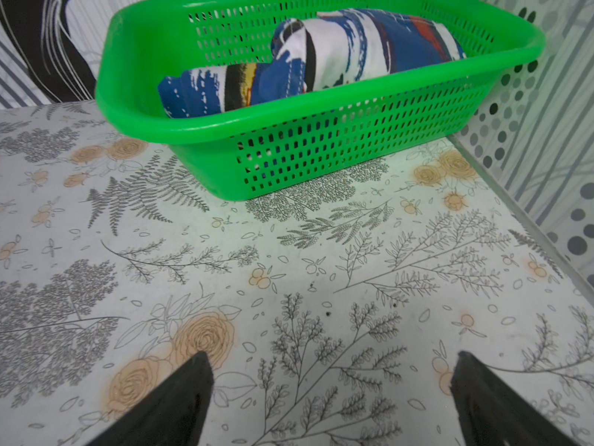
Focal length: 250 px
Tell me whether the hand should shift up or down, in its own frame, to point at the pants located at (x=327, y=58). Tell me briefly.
It's up.
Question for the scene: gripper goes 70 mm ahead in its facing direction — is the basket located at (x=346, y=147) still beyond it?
yes
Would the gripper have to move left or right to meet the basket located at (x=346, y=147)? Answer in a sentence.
With respect to the fingers, the basket located at (x=346, y=147) is located on the right.
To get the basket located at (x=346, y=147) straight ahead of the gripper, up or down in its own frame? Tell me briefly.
Move the gripper up.
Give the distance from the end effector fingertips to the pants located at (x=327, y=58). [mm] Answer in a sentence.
The gap from the gripper tips to the pants located at (x=327, y=58) is around 186 mm.
